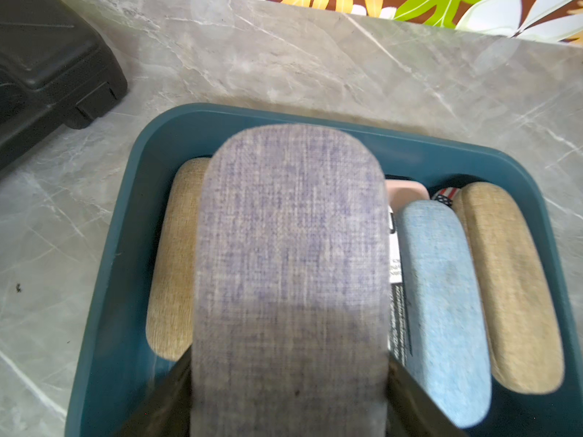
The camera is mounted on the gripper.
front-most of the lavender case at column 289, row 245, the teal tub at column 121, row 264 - The lavender case.
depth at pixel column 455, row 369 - 6.9 inches.
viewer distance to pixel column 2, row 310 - 7.6 inches.
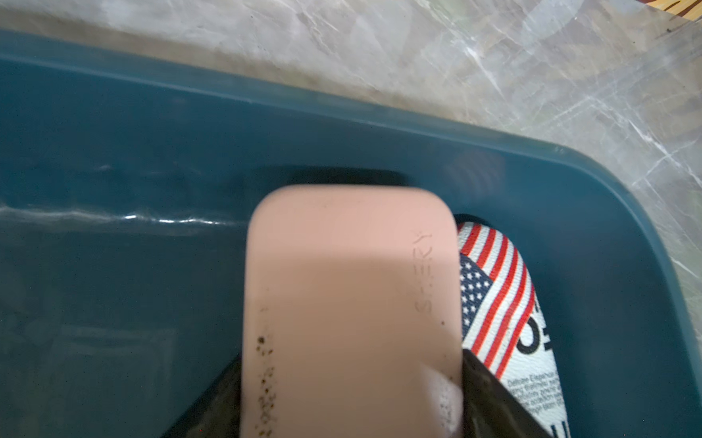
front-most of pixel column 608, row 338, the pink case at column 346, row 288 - The pink case at column 346, row 288.
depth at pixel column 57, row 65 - 2.3 inches.
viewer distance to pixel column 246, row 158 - 3.5 inches.
